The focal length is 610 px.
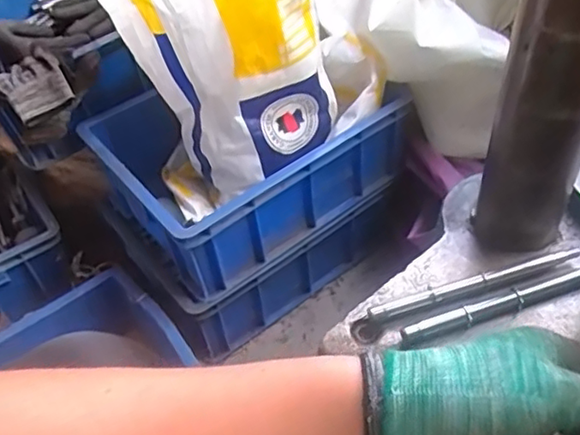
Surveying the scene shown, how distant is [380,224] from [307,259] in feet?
0.472

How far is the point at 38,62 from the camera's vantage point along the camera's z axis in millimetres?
783

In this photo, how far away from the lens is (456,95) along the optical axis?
831 mm

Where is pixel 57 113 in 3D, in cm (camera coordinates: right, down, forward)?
(-29.5, -13.2, 78.6)

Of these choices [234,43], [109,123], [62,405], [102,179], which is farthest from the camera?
[102,179]

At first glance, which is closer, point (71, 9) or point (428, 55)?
point (428, 55)

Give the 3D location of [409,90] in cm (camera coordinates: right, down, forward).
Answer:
(17.2, -18.3, 86.1)

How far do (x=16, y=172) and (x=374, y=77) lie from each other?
619mm

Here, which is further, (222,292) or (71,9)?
(71,9)

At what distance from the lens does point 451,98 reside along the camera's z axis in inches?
32.97

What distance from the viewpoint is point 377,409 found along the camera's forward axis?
27.7cm

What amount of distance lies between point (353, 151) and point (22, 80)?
0.431 m

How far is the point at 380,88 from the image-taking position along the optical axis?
33.10 inches

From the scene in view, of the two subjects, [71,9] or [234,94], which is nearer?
[234,94]

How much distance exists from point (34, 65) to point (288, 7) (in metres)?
0.334

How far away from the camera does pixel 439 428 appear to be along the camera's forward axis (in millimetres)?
268

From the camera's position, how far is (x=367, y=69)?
2.739ft

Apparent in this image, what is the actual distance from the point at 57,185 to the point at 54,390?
2.589 feet

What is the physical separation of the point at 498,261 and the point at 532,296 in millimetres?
40

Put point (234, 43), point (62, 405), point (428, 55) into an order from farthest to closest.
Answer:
point (428, 55) > point (234, 43) > point (62, 405)

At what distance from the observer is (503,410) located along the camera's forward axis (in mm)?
262

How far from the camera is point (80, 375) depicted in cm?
31.4

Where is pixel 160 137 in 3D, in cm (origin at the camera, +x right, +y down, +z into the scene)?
(-19.8, -12.3, 94.0)
